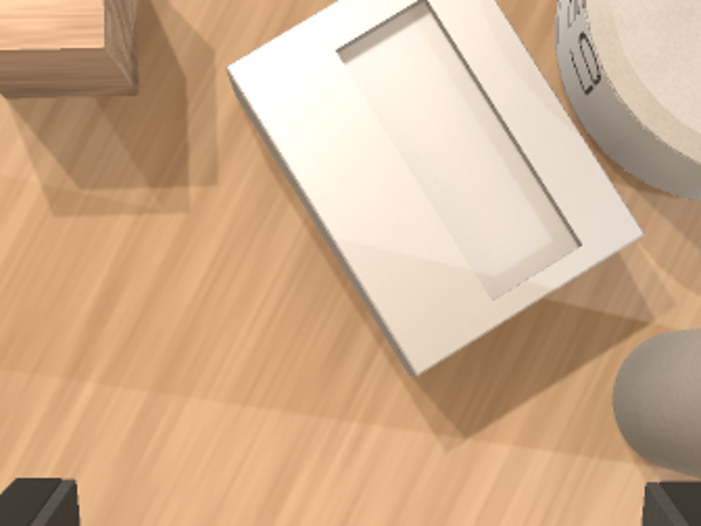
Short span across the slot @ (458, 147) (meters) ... 0.025
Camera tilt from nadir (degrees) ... 7
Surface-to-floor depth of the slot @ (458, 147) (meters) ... 0.003
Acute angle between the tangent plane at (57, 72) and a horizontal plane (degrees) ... 90
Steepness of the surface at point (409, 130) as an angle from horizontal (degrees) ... 0
